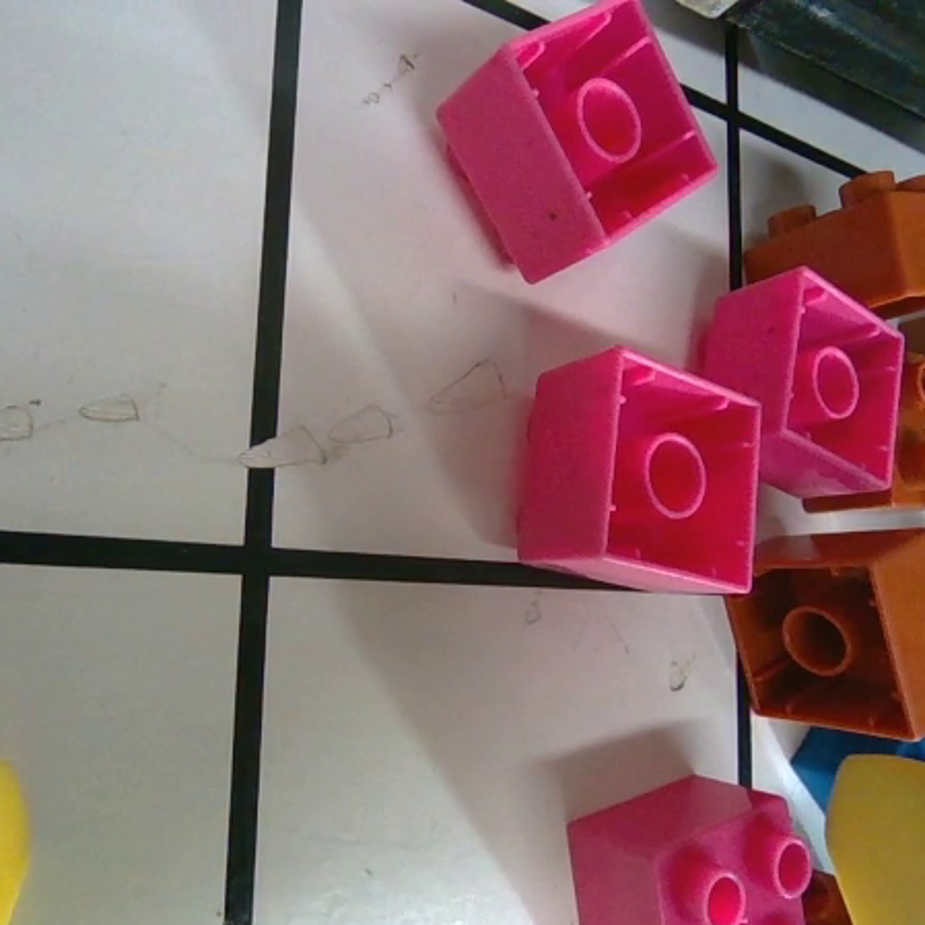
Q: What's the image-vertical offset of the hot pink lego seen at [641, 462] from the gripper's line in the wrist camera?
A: 2.4 cm up.
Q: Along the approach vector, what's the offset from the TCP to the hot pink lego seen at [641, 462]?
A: 4.2 cm.
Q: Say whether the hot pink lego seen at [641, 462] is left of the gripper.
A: No.
